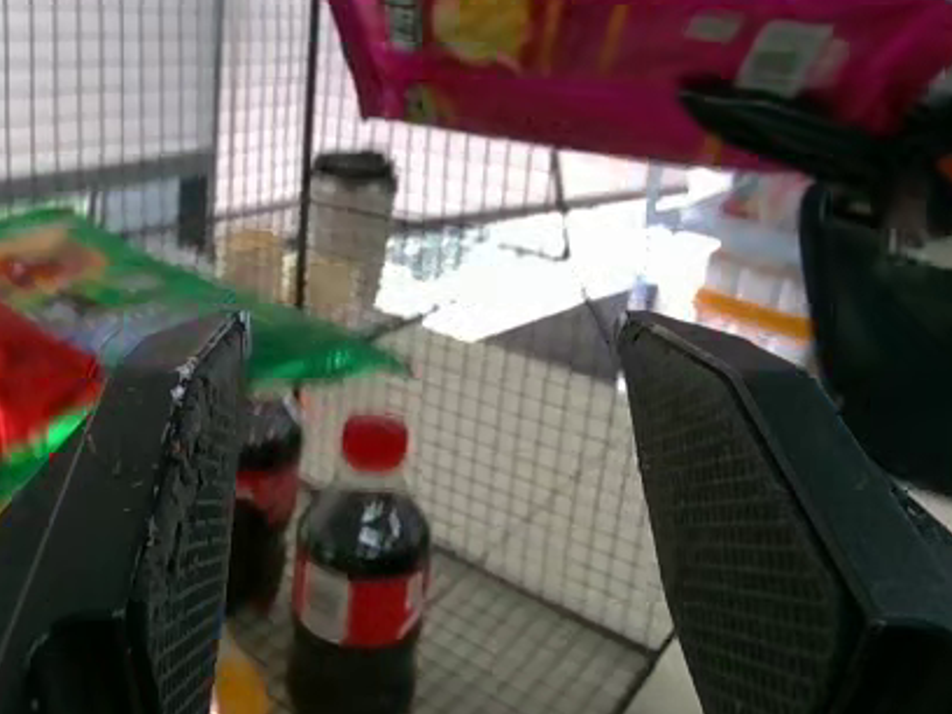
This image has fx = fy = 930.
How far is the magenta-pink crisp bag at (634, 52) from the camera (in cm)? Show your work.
Physical span: about 22.1 cm
Opposite edges: (332, 9), (919, 94)
Apparent span = sqrt((919 - 332)^2 + (94 - 9)^2) = 593 px
Depth = focal length * physical span / apparent span = 930 * 22.1 / 593 = 34.7 cm
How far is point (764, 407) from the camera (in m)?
0.074
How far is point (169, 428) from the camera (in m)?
0.073
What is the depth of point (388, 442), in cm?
37.0
